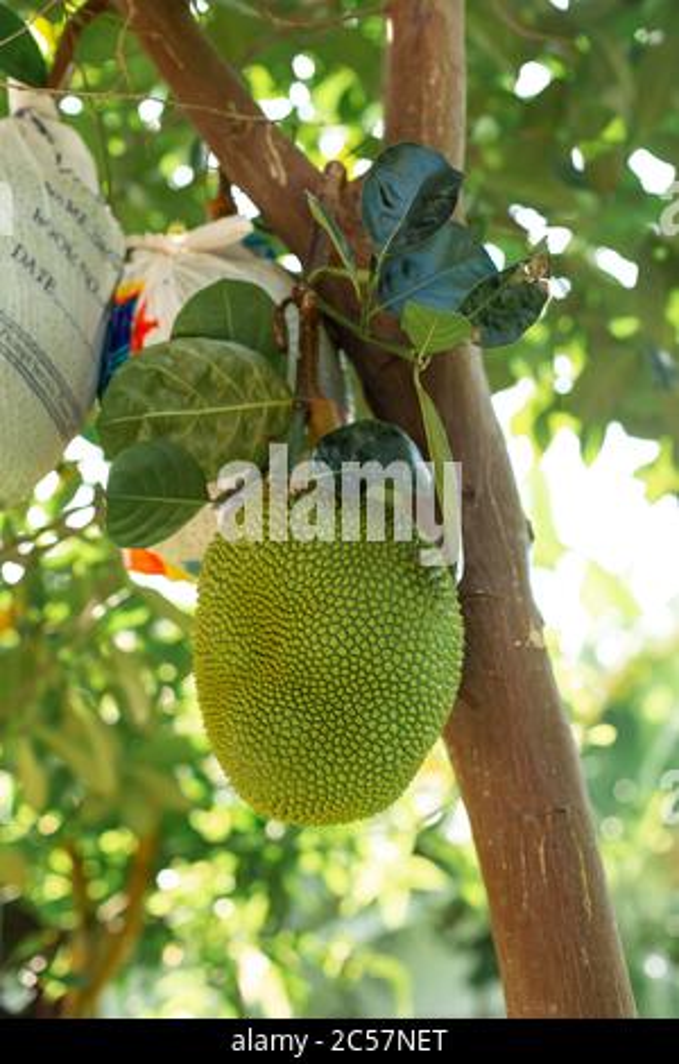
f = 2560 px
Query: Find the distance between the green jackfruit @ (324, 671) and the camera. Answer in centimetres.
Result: about 213.9 centimetres
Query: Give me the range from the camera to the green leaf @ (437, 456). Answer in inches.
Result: about 83.1 inches
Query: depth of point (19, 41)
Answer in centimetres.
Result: about 245.0 centimetres
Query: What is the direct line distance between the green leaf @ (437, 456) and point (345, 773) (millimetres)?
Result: about 277 millimetres
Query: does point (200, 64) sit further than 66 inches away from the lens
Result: yes
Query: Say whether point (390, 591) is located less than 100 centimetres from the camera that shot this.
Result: no
